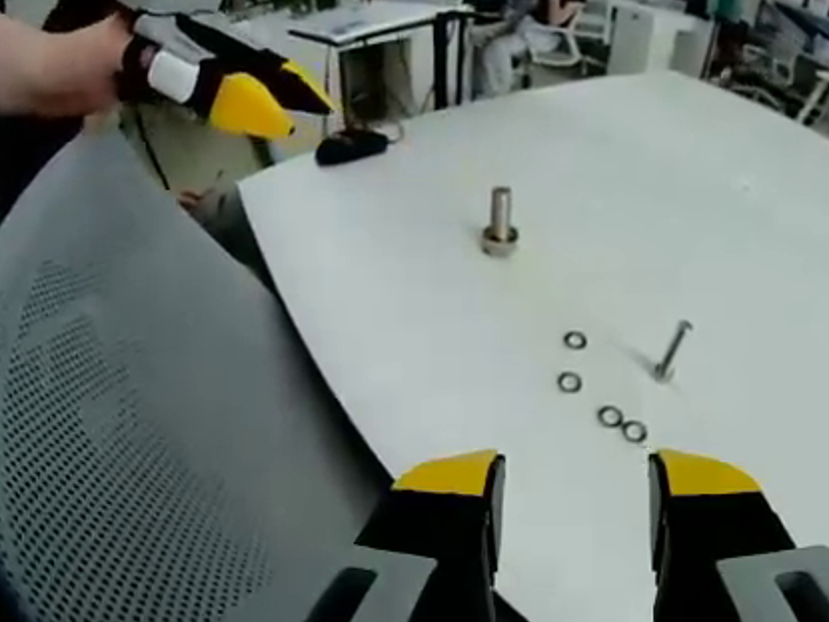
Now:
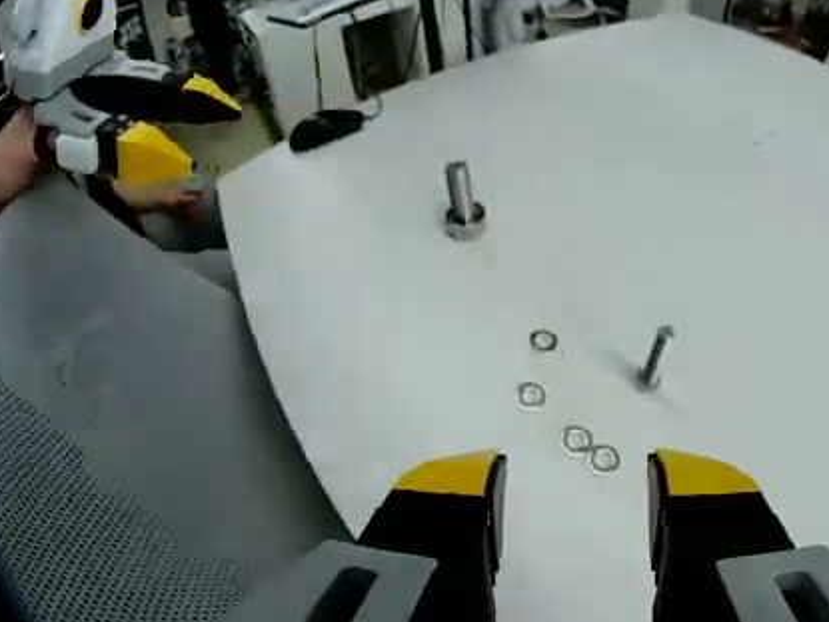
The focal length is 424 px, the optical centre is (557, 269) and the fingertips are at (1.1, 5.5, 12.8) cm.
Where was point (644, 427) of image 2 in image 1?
[666, 409]
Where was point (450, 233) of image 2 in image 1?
[486, 249]
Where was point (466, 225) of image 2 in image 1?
[501, 243]
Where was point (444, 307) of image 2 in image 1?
[485, 310]
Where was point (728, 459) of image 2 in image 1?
[728, 458]
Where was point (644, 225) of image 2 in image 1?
[652, 252]
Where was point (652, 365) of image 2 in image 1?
[668, 359]
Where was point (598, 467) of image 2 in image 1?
[629, 438]
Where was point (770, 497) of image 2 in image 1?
[767, 495]
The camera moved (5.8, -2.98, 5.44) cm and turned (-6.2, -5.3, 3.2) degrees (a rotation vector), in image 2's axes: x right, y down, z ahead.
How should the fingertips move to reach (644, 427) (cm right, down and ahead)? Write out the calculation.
Same point in image 1: (666, 409)
Lens distortion: small
Without the rotation = (666, 409) rotated by (6.2, 5.3, -3.2) degrees = (712, 356)
Disparity in y = 356 − 427 = -71 px
Pixels from centre = 356 − 269 = 87 px
Depth = (focal length × move down − pixels from centre × move ahead) / disparity = (424 × (-2.98) − 87 × 5.44) / (-71) = (-1263.52 − 473.28) / (-71) = -1736.8 / (-71) = 24.5 cm
Right of the camera ≈ 5.3 cm
Down from the camera ≈ 9.7 cm
From the fingertips = (right, down, depth) − fingertips = (5.3, 9.7, 24.5) − (1.1, 5.5, 12.8) = (4.2, 4.2, 11.7) cm
Is that point where the fingertips would close? no
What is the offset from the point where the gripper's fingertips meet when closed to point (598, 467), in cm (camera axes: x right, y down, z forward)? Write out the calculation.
Same point in image 1: (629, 438)
Lens distortion: significant, but it mostly cancels in the depth
Without the rotation = (629, 438) rotated by (6.2, 5.3, -3.2) degrees = (675, 384)
Disparity in y = 384 − 467 = -83 px
Pixels from centre = 384 − 269 = 115 px
Depth = (focal length × move down − pixels from centre × move ahead) / disparity = (424 × (-2.98) − 115 × 5.44) / (-83) = (-1263.52 − 625.6) / (-83) = -1889.12 / (-83) = 22.8 cm
Right of the camera ≈ 2.4 cm
Down from the camera ≈ 11.6 cm
From the fingertips = (right, down, depth) − fingertips = (2.4, 11.6, 22.8) − (1.1, 5.5, 12.8) = (1.3, 6.1, 10.0) cm
Is that point where the fingertips would close? no
